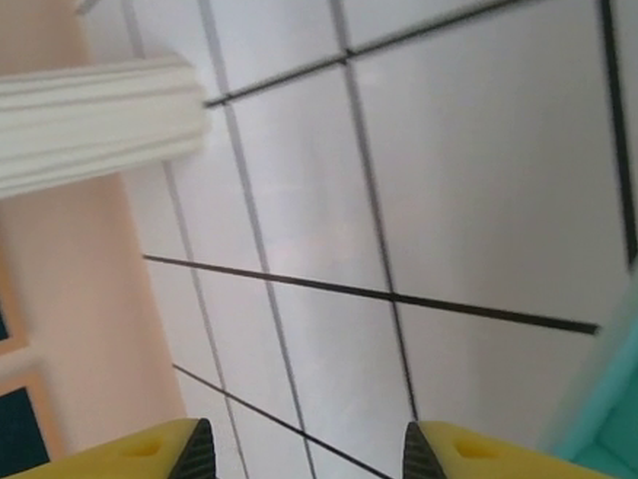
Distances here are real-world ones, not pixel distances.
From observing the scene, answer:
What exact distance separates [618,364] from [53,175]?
257mm

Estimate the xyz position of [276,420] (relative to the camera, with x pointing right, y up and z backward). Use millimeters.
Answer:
(-28, -116, -370)

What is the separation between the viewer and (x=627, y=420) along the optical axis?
0.576 ft

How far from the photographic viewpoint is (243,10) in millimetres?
270

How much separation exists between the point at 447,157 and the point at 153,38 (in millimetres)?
233

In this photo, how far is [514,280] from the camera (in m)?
0.19

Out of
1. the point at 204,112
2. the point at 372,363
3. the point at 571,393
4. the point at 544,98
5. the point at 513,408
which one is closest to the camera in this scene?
the point at 544,98

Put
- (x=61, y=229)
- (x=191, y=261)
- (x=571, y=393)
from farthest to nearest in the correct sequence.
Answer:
(x=61, y=229) → (x=191, y=261) → (x=571, y=393)

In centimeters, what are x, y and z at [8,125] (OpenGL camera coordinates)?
(-14.3, 5.2, -25.9)

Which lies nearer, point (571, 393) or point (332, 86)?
point (571, 393)

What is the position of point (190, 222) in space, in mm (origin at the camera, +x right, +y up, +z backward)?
(-87, 12, -387)

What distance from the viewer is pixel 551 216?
17.6 centimetres

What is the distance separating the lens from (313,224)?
10.80 inches

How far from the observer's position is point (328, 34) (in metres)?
0.23

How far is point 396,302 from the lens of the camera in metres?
0.24

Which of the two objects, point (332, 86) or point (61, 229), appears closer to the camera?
point (332, 86)

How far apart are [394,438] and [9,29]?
422 mm

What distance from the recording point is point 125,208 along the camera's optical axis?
485mm

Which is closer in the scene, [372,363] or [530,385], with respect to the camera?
[530,385]

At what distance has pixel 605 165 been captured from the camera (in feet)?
0.52

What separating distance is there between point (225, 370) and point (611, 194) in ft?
1.02

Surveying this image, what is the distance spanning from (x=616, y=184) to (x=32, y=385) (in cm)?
46.7

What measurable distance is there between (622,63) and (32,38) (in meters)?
0.45
